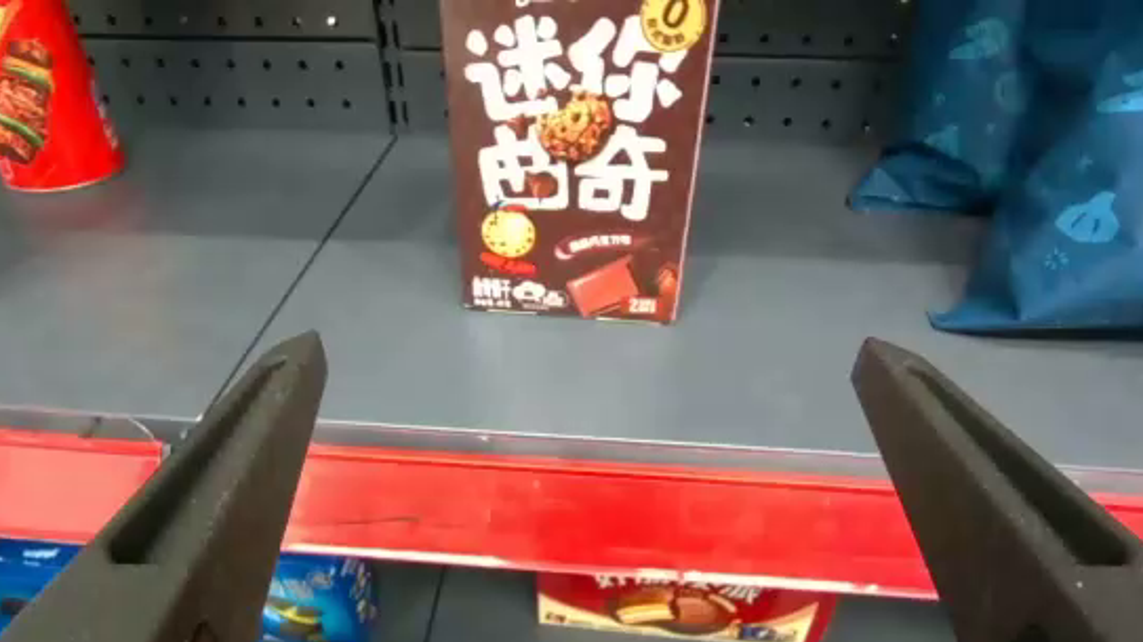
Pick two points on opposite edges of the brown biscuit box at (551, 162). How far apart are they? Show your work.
Real size ≈ 9.1 cm
Edge pixels: (453, 162), (695, 162)
Size in pixels = 695 − 453 = 242 px
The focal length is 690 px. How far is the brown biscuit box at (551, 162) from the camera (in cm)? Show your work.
Depth = focal length × real size ÷ size in pixels = 690 × 9.1 ÷ 242 = 25.9 cm
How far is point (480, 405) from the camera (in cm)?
26.1
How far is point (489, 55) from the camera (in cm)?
23.6
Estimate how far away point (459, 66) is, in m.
0.240
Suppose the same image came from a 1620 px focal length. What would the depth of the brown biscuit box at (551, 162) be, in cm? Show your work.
Depth = focal length × real size ÷ size in pixels = 1620 × 9.1 ÷ 242 = 60.9 cm
